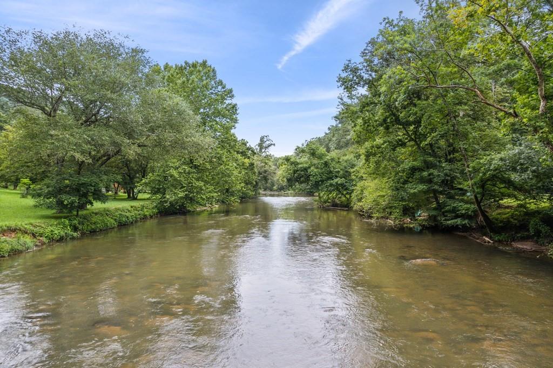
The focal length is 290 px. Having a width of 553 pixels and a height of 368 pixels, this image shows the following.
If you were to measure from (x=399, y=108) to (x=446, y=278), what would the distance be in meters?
10.7

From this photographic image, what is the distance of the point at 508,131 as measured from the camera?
1003cm

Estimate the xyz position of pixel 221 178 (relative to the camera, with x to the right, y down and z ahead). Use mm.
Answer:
(-5786, -542, 30766)

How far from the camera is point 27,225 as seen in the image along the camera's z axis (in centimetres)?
1328

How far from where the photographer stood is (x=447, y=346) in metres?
5.06

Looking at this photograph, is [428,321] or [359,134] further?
[359,134]

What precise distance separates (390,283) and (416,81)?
841 cm

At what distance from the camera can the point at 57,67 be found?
15281 millimetres

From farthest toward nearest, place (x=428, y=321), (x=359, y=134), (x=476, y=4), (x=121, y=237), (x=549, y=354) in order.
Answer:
(x=359, y=134) → (x=121, y=237) → (x=476, y=4) → (x=428, y=321) → (x=549, y=354)

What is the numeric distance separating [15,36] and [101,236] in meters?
11.2

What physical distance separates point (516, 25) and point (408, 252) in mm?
8421

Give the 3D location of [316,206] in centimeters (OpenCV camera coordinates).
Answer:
(491, 284, 3606)

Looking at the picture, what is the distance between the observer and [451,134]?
14.8m

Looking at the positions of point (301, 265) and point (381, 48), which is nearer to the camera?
point (301, 265)

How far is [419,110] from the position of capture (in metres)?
15.0

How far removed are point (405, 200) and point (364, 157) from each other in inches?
205

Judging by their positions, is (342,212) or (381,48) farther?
(342,212)

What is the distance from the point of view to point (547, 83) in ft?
28.5

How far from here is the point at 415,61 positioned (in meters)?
14.4

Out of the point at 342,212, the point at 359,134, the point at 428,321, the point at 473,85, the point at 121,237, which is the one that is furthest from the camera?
the point at 342,212

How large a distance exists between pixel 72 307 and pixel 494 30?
550 inches

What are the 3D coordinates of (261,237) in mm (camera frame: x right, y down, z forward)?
(-832, 2980, 16328)

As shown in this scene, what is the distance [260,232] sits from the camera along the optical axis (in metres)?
17.8
